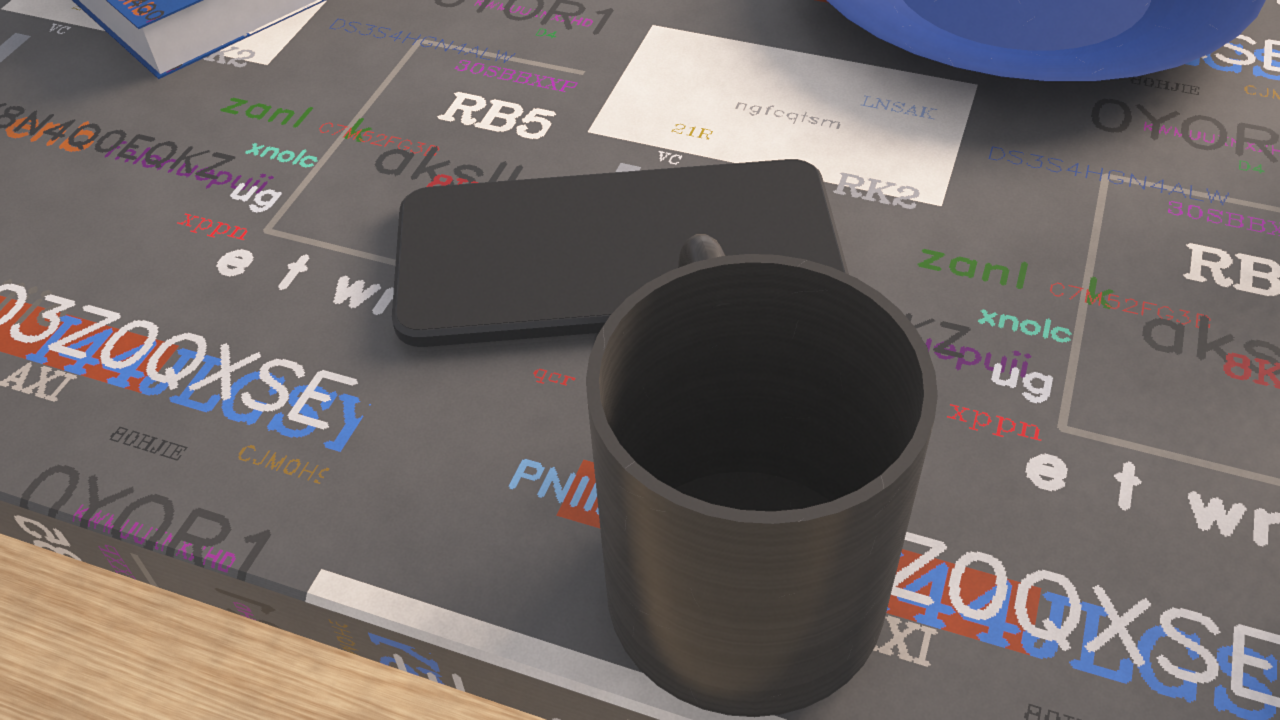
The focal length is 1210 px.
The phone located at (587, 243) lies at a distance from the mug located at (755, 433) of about 11 cm.
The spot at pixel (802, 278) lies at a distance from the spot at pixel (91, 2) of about 40 cm.
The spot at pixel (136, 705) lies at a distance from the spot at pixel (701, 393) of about 110 cm.
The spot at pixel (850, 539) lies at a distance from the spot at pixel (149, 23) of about 38 cm.
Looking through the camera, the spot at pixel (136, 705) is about 123 cm away.
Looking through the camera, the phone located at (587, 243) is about 43 cm away.
